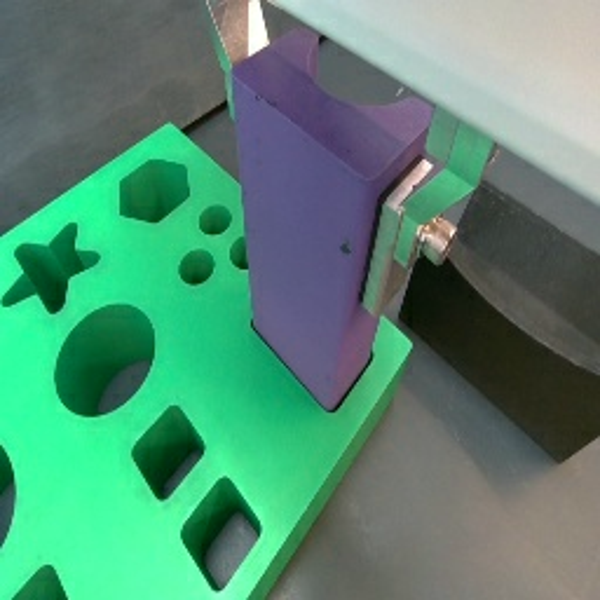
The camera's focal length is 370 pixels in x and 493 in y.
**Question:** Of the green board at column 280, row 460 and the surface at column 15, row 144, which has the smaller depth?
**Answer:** The green board at column 280, row 460

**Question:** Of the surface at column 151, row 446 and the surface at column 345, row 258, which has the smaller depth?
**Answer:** The surface at column 345, row 258

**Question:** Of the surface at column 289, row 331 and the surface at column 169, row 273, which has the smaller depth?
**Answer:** The surface at column 289, row 331

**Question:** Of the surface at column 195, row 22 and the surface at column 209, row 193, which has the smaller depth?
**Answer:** The surface at column 209, row 193

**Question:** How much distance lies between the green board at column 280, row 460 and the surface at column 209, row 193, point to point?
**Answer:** 150 mm

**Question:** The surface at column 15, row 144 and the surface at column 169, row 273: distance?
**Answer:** 175 mm

